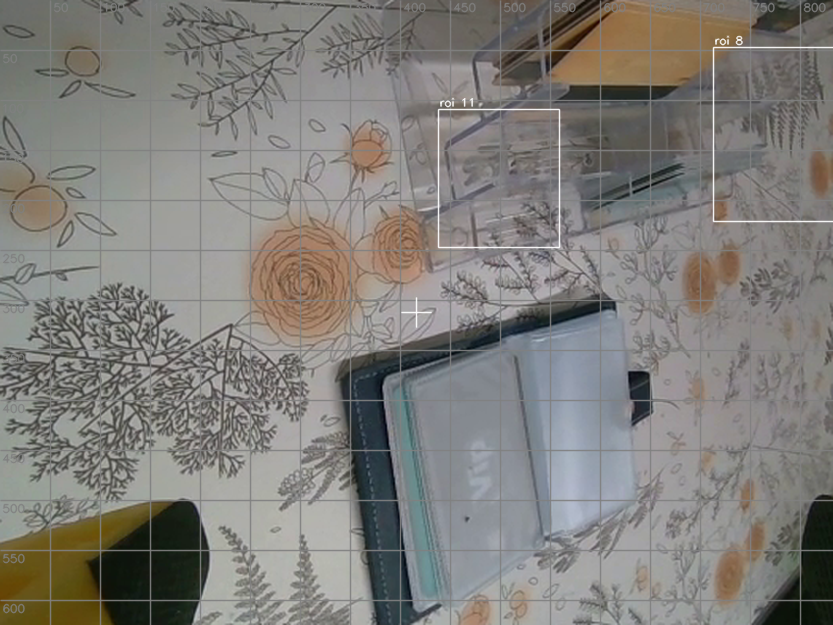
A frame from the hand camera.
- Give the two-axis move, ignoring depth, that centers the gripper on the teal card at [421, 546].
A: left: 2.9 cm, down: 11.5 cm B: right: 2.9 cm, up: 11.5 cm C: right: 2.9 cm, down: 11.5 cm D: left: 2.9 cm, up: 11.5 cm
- A
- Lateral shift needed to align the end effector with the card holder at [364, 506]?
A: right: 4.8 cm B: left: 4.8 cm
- B
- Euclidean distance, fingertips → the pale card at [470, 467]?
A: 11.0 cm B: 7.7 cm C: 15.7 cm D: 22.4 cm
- C
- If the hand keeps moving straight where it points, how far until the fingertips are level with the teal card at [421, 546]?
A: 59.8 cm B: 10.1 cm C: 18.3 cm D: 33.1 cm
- B
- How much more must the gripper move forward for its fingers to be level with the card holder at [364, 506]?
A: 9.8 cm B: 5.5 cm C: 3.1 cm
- A
